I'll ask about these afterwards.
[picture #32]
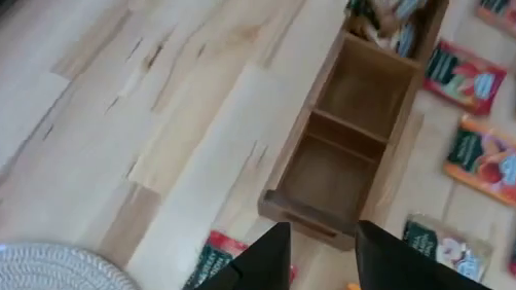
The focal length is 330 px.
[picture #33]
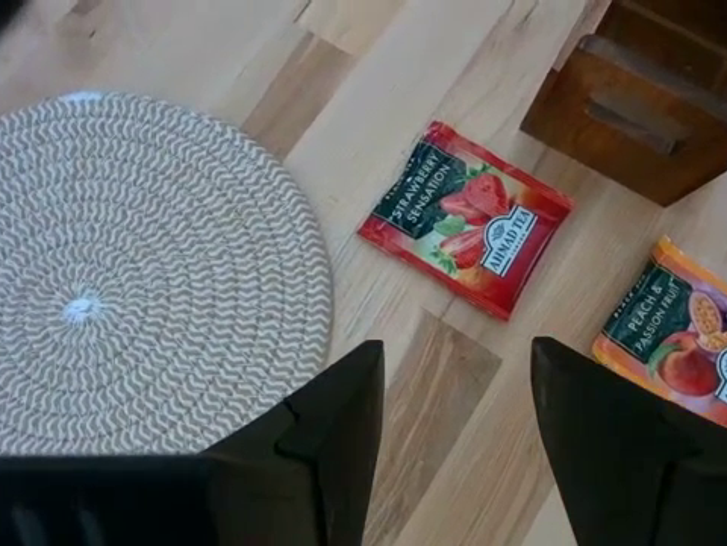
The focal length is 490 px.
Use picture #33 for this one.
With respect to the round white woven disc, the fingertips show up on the right side of the frame.
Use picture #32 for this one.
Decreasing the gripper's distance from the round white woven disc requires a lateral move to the left.
